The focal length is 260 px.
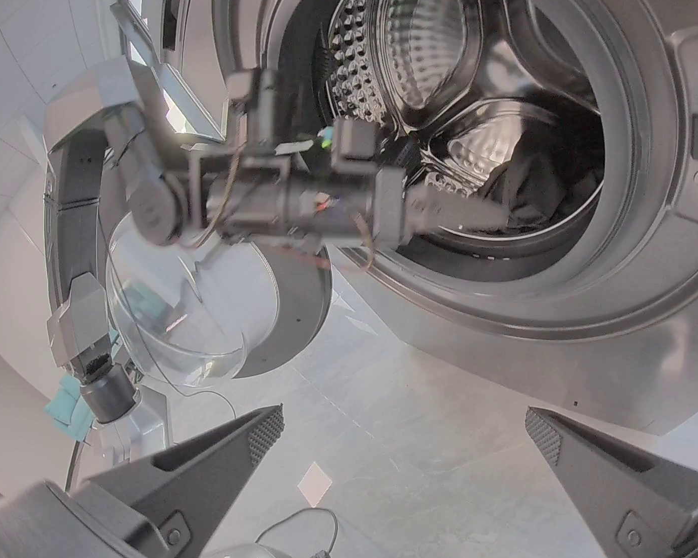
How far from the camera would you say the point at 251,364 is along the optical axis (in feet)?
1.65

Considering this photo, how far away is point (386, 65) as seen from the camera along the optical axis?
0.40 meters

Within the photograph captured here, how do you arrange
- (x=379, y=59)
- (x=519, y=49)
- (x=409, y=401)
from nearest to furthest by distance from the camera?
(x=519, y=49) < (x=379, y=59) < (x=409, y=401)

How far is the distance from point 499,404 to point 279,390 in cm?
68.4

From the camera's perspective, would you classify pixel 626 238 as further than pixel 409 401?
No

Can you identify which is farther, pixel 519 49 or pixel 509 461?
pixel 509 461

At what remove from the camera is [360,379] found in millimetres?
672

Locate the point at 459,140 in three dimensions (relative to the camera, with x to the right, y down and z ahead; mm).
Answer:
(204, -270, 434)

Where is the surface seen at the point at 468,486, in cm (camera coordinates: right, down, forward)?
(19.5, 37.2, 35.2)

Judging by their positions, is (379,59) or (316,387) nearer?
(379,59)

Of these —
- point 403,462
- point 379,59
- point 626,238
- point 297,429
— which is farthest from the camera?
point 297,429

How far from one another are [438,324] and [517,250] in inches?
7.13

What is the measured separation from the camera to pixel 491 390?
44.4 cm

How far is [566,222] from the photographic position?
0.19 m

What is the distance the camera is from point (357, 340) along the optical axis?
778 mm

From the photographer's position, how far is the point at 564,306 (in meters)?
0.18

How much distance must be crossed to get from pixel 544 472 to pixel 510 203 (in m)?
0.43

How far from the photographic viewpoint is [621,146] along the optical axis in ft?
0.24

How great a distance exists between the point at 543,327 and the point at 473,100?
0.37 metres

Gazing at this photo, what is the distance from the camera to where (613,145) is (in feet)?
0.25

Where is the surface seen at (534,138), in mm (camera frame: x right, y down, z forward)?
(221, -177, 245)

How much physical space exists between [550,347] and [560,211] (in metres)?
0.16

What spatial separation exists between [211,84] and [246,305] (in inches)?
12.45
